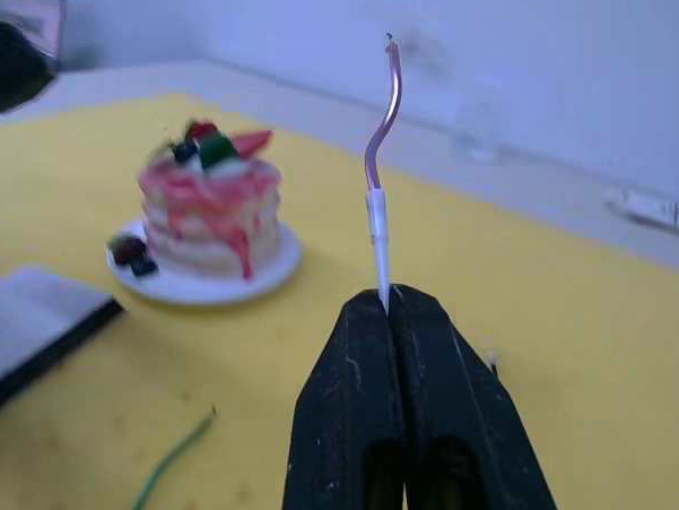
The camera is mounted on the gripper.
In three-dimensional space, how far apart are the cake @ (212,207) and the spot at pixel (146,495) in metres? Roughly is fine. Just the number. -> 0.14
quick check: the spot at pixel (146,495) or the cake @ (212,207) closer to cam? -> spot at pixel (146,495)
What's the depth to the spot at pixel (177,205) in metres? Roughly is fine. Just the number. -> 0.25
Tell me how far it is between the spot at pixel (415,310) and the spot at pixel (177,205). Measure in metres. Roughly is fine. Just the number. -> 0.20
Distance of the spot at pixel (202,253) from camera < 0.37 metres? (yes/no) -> Yes.
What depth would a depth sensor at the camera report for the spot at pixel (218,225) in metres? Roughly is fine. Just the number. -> 0.25
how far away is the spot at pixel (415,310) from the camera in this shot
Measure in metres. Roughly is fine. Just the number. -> 0.08
